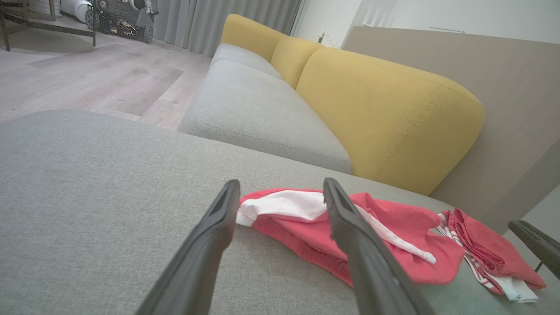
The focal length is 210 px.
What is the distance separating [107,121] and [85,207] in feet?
0.727

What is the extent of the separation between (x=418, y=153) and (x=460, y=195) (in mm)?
257

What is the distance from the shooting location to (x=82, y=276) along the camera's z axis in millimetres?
158

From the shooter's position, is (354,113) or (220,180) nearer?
(220,180)

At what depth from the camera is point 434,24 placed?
1.255 meters

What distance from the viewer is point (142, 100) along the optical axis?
50.16 inches

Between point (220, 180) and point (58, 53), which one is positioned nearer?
point (220, 180)

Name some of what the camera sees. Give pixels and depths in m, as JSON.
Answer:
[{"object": "yellow backrest", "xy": [385, 109], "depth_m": 0.717}]

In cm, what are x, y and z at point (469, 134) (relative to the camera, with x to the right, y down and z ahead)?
(61.0, -10.5, 66.9)

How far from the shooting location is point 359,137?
808mm

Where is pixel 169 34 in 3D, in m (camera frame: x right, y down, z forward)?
(-1.603, -1.931, 3.035)

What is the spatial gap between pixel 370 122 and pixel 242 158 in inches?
22.15

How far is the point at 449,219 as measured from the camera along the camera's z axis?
416 millimetres

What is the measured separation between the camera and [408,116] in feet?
2.098

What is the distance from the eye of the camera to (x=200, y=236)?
0.239 feet

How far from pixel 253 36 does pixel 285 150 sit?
244.7 cm

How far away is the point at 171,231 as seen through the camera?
0.216 metres

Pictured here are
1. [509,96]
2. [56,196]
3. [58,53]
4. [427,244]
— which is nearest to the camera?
[56,196]
